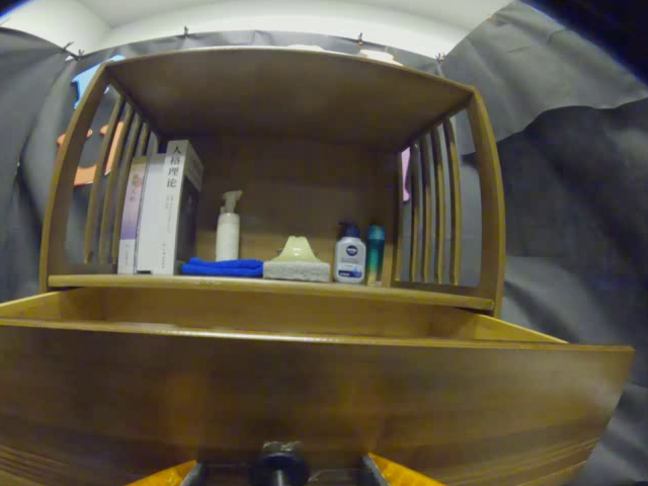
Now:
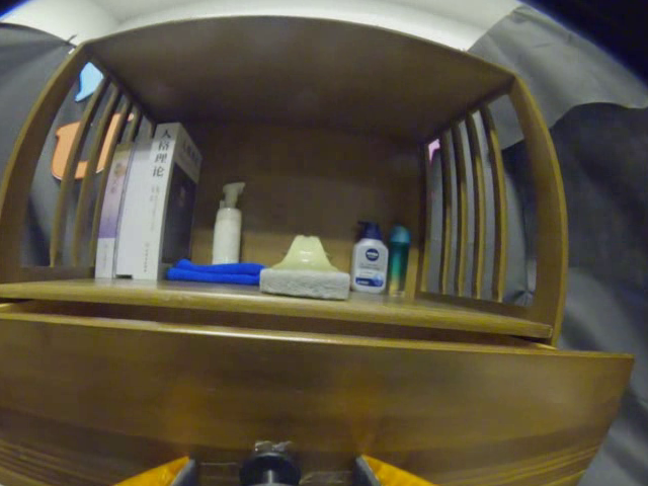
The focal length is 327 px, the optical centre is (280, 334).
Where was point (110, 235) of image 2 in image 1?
[131, 237]
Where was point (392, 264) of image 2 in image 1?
[369, 258]
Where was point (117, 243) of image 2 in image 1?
[137, 243]
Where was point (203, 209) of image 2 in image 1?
[206, 213]
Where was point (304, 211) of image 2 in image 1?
[293, 213]
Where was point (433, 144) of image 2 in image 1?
[405, 152]
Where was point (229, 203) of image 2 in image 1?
[228, 208]
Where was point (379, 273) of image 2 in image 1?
[358, 266]
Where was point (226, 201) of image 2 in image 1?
[226, 207]
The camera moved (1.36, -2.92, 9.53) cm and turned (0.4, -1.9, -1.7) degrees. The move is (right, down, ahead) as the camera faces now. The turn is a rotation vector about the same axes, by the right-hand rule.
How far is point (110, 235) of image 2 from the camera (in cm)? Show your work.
In image 1: (131, 237)
Lens distortion: too large to triangulate
Depth ~ 39.7 cm
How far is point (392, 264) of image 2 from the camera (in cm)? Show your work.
In image 1: (369, 258)
Lens distortion: too large to triangulate
Depth ~ 54.6 cm
